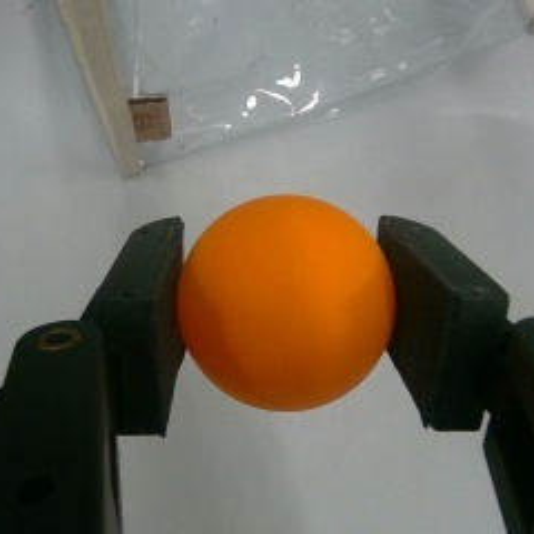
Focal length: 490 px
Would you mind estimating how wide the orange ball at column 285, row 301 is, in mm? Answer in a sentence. Side to side, the width of the orange ball at column 285, row 301 is about 41 millimeters.
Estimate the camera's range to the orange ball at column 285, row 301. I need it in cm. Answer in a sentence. The z-distance from the camera to the orange ball at column 285, row 301 is 8.5 centimeters.
